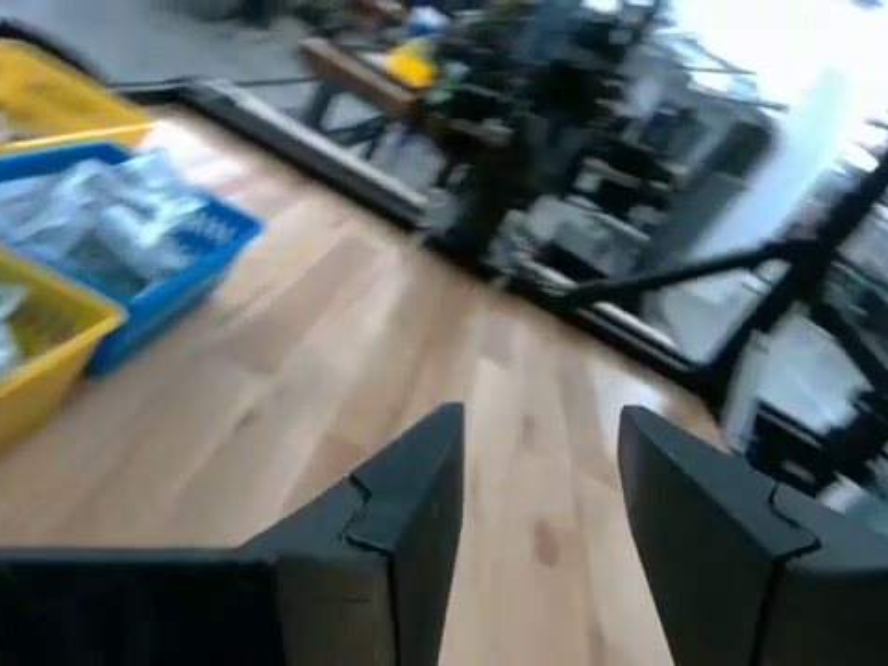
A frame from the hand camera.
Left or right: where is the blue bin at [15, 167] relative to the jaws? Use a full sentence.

To grasp the blue bin at [15, 167], the jaws have to slide left.

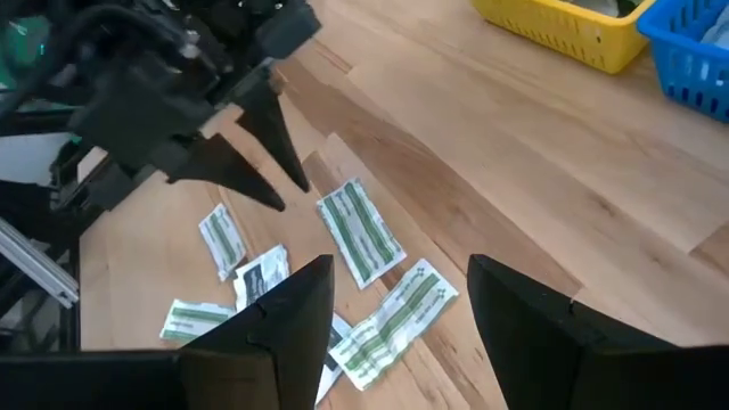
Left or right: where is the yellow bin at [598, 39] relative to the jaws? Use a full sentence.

To grasp the yellow bin at [598, 39], the jaws have to slide right.

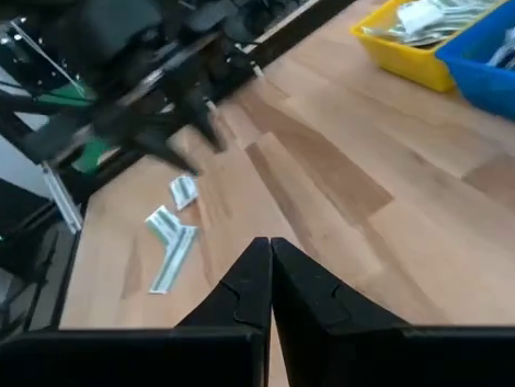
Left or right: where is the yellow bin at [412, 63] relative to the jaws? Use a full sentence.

To grasp the yellow bin at [412, 63], the jaws have to slide right.

